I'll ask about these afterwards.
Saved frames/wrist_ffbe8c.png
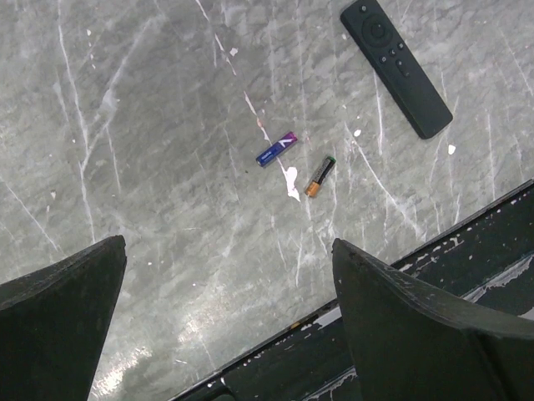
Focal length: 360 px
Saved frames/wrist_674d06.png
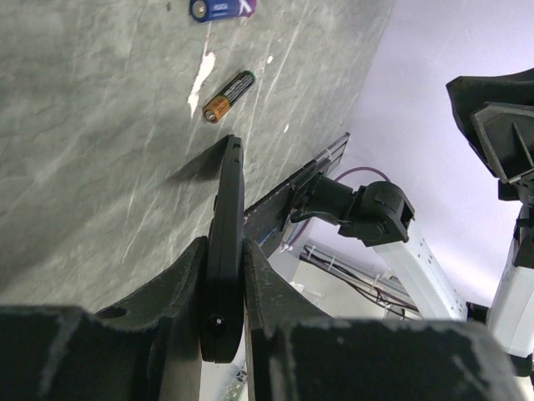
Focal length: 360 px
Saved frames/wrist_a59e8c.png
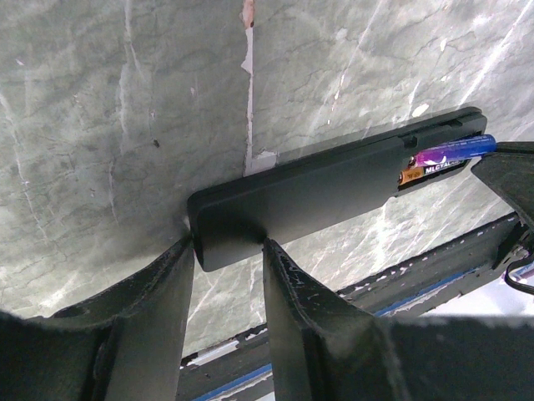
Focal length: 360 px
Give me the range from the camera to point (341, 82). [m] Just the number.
0.132
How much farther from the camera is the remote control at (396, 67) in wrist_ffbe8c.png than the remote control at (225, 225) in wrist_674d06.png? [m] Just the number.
0.231
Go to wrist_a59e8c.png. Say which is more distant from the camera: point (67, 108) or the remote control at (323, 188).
remote control at (323, 188)
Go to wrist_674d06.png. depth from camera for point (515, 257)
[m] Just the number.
0.440
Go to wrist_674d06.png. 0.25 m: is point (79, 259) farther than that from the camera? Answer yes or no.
No
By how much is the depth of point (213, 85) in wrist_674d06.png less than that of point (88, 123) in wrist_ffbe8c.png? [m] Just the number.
0.113
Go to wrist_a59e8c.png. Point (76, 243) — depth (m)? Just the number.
0.121
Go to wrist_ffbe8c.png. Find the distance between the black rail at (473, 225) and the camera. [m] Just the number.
0.395
